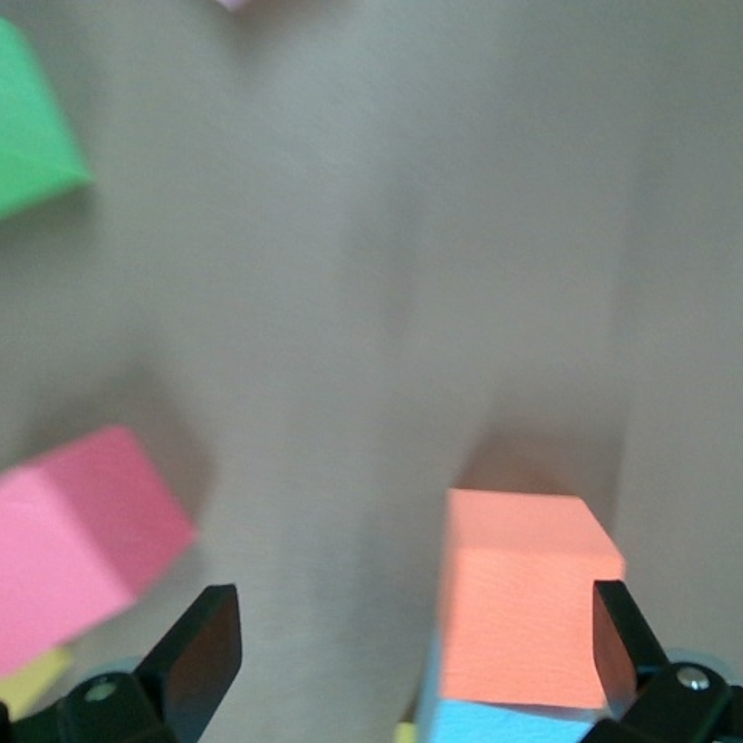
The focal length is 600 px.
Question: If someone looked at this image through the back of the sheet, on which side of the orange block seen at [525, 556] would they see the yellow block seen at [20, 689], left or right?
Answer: right

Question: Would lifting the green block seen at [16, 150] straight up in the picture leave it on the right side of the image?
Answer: no

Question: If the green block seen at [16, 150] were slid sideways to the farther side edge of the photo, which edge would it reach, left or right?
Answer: right

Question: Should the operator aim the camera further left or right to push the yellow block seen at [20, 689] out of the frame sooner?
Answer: right

